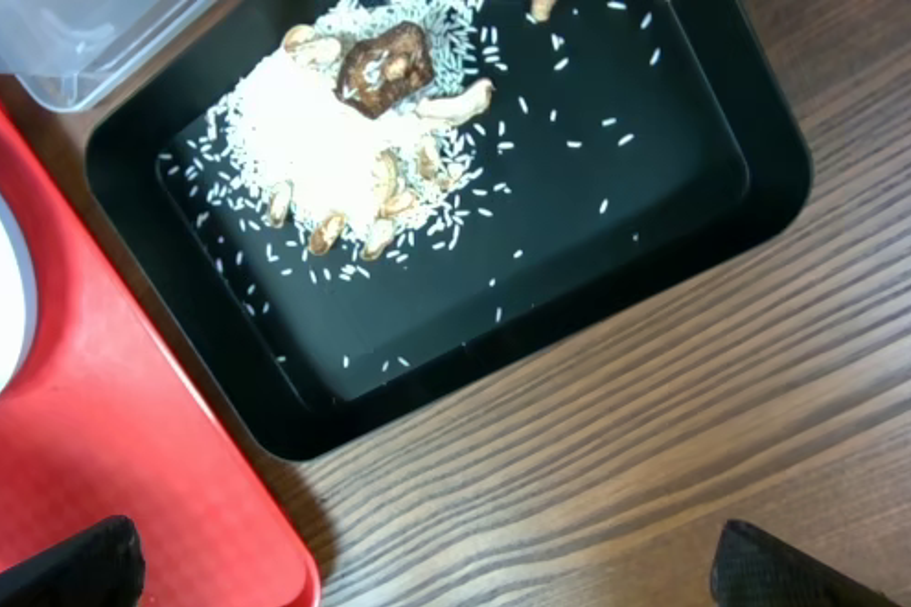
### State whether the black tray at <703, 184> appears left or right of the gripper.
right

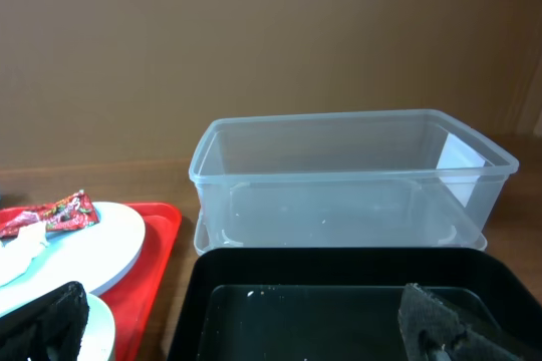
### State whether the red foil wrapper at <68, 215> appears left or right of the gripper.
left

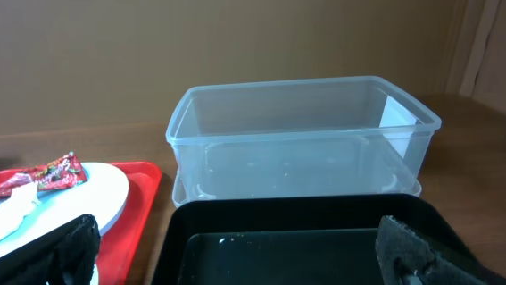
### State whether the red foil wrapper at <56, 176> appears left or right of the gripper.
left

